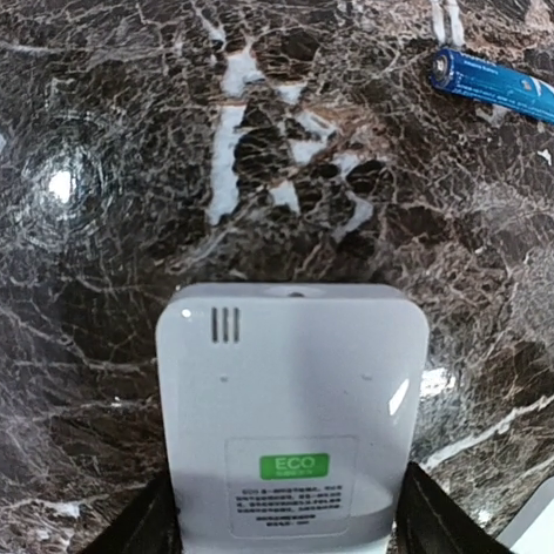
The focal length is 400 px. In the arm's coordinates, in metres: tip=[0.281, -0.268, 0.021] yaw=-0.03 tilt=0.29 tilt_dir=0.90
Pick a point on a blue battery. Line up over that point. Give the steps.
Blue battery: at (458, 73)
Going straight down, the gripper lands at: (289, 487)
Gap right in the image ≈ 0.039 m
Gap up in the image ≈ 0.099 m
Image right, in the arm's axes = (cos(yaw), sin(yaw)) = (cos(-0.03), sin(-0.03)) = (1.000, -0.030)
Image up, in the arm's axes = (-sin(yaw), cos(yaw)) = (0.030, 1.000)
Move = gap right × image right + gap up × image up = 0.039 × (1.000, -0.030) + 0.099 × (0.030, 1.000) = (0.042, 0.098) m
New position = tip + move = (0.281, -0.268) + (0.042, 0.098) = (0.323, -0.170) m
Length of the move = √(0.042² + 0.098²) = 0.107 m
Lined up before the move (within 0.02 m)? 0.107 ≥ 0.02, so no
